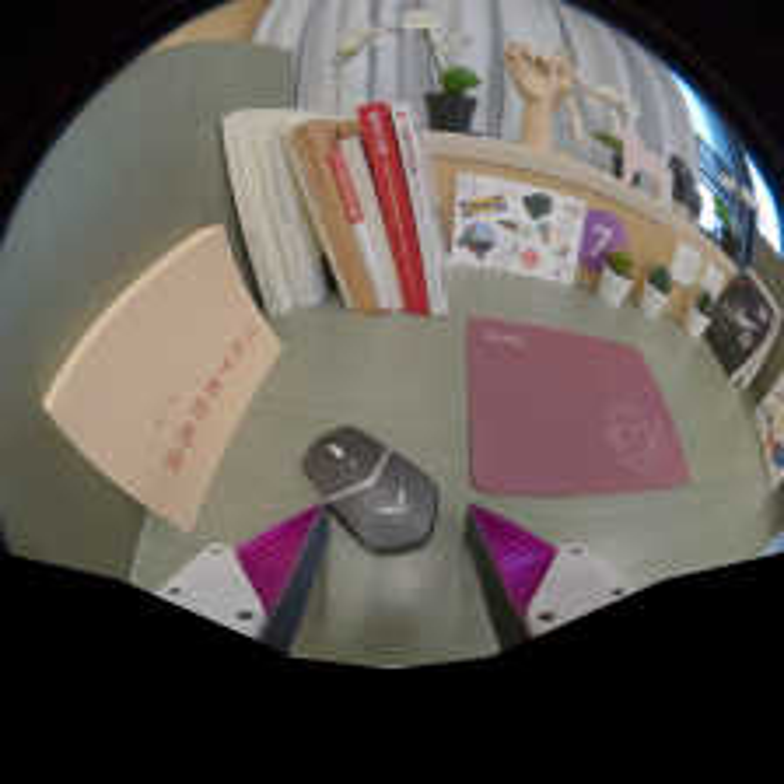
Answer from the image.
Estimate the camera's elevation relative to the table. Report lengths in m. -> 0.208 metres.
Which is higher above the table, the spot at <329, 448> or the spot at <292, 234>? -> The spot at <292, 234>.
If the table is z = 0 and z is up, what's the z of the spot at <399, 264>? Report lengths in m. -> 0.064 metres.
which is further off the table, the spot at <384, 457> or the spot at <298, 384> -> The spot at <384, 457>.
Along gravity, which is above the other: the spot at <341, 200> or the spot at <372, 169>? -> The spot at <372, 169>.
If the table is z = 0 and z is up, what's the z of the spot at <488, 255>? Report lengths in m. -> 0.022 metres.
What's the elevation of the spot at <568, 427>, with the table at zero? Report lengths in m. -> 0.000 metres.
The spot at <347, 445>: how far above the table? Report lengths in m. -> 0.026 metres.
